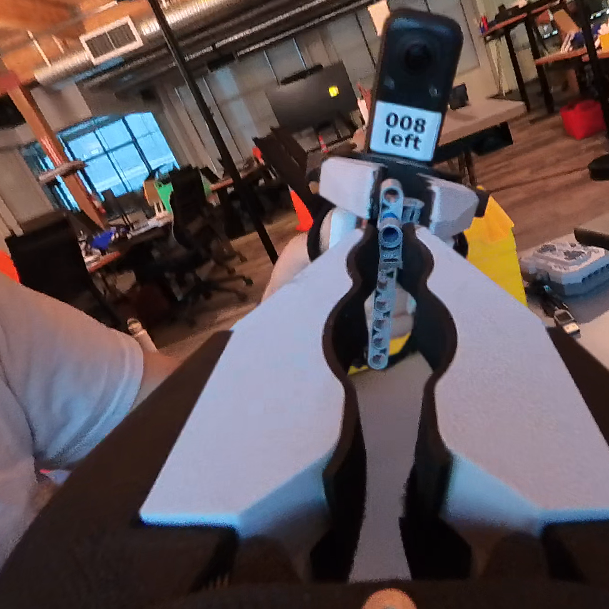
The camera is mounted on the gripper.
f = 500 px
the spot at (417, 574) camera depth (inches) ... 11.7
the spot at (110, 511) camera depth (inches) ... 2.8
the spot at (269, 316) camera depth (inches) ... 4.0
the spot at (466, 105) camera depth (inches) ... 83.8
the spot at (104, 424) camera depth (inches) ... 16.8
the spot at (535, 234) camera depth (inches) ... 99.2
